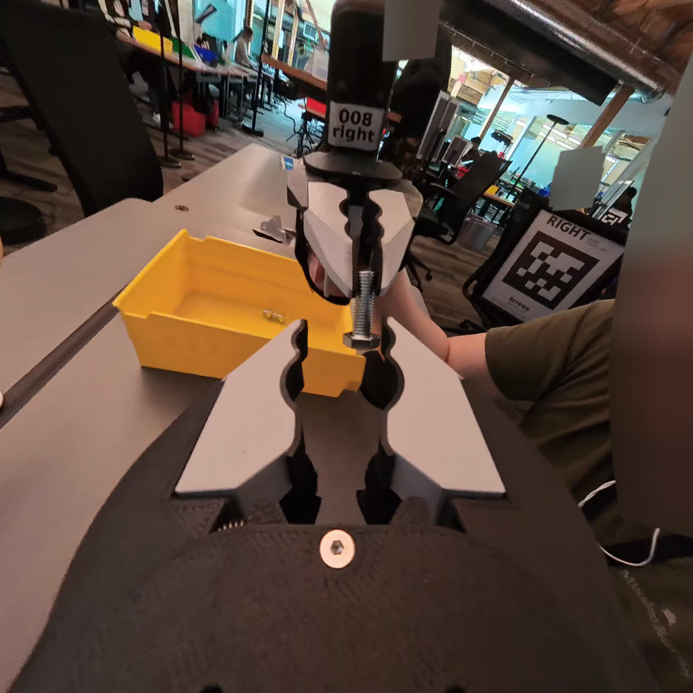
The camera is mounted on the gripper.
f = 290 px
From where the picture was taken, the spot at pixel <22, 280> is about 0.405 m away.
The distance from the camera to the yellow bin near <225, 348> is 0.347 m.
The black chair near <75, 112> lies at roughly 0.672 m from the camera.
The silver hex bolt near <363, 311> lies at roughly 0.141 m from the camera.
